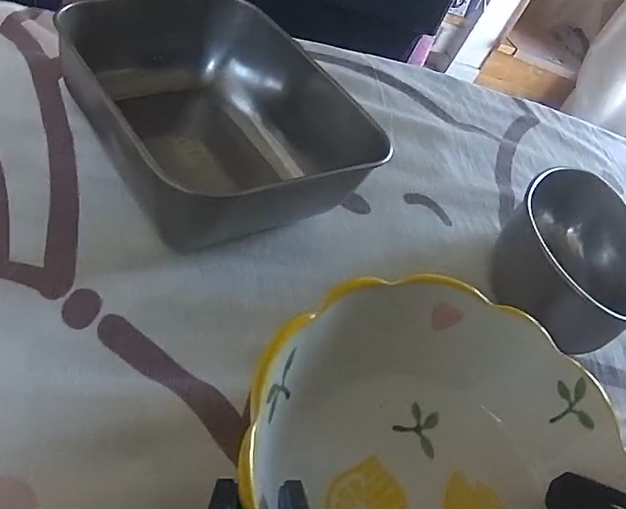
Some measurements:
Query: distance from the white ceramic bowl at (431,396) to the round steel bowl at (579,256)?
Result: ~0.175 m.
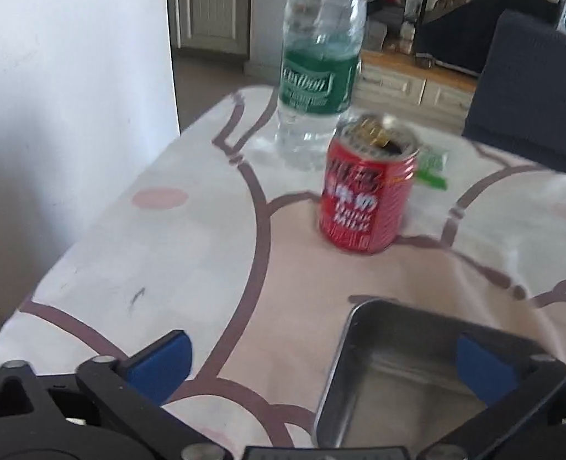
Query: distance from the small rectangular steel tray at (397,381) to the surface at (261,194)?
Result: ~0.197 m.
